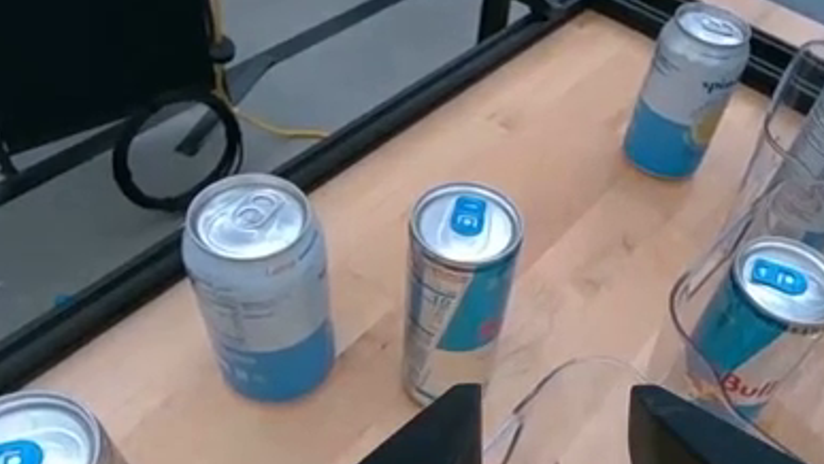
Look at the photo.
Q1. Is pulling the soda can near (254, 252) to the right in the photo a way to move it away from the blue-tabbed can near (776, 305)?
A1. no

Q2. If you tore the picture into two strips with a vertical tear separating the soda can near (254, 252) from the blue aluminium can near (467, 220), which strip would the soda can near (254, 252) be on, the left or right strip?
A2. left

Q3. If the blue aluminium can near (467, 220) were spun around to face directly toward the blue-tabbed can near (776, 305), which side of the picture would it be facing, left or right?
A3. right

Q4. In a coordinate system for this image where y increases upward, would the blue aluminium can near (467, 220) get a lower y value than the blue-tabbed can near (776, 305)?
A4. no

